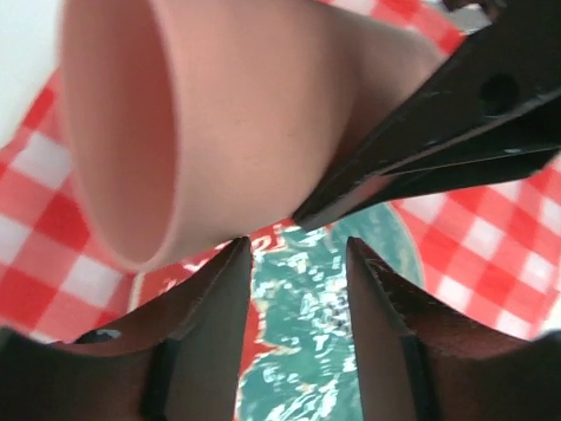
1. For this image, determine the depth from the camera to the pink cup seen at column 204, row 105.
9.6 cm
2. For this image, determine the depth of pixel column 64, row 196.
31.1 cm
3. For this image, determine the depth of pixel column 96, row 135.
15.3 cm
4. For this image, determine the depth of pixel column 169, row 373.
6.4 cm
